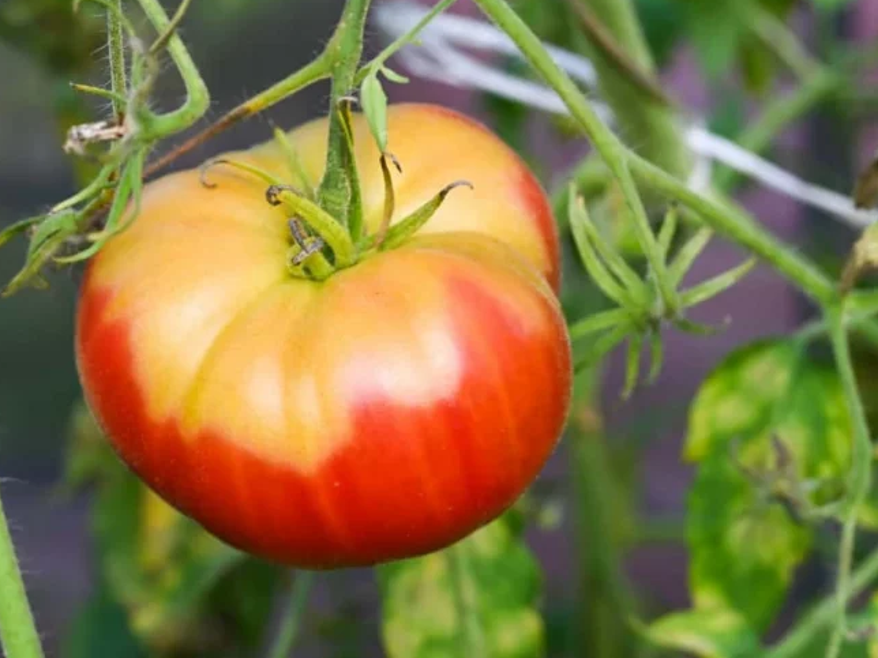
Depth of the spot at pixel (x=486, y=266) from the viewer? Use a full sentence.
Looking through the camera, the spot at pixel (x=486, y=266) is about 30.6cm away.

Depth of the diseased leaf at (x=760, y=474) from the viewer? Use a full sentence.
Looking through the camera, the diseased leaf at (x=760, y=474) is about 40.4cm away.

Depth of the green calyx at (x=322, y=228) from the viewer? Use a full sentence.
Looking through the camera, the green calyx at (x=322, y=228) is about 30.3cm away.

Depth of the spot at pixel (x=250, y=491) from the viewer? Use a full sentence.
Looking through the camera, the spot at pixel (x=250, y=491) is about 29.7cm away.

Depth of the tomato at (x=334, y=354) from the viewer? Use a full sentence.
Looking through the camera, the tomato at (x=334, y=354) is about 29.5cm away.

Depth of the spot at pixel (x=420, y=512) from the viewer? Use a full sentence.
Looking through the camera, the spot at pixel (x=420, y=512) is about 29.8cm away.

